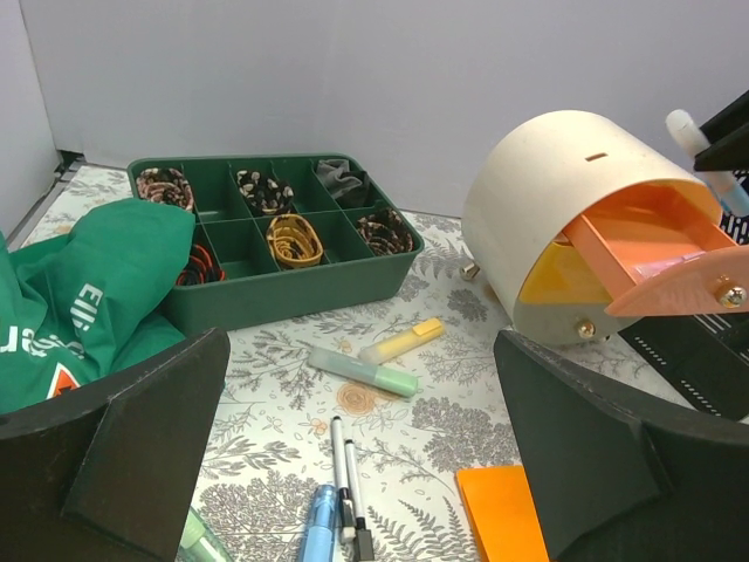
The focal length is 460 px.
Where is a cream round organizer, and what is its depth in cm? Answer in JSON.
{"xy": [551, 198], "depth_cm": 46.5}
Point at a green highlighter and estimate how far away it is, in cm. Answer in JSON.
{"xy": [363, 370], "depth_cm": 48.2}
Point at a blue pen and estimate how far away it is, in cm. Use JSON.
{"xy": [318, 527], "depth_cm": 36.0}
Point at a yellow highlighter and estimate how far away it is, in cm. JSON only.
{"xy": [402, 342], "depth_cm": 52.8}
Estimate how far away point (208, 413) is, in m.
0.133
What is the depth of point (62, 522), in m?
0.070
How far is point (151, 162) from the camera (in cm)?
55.7
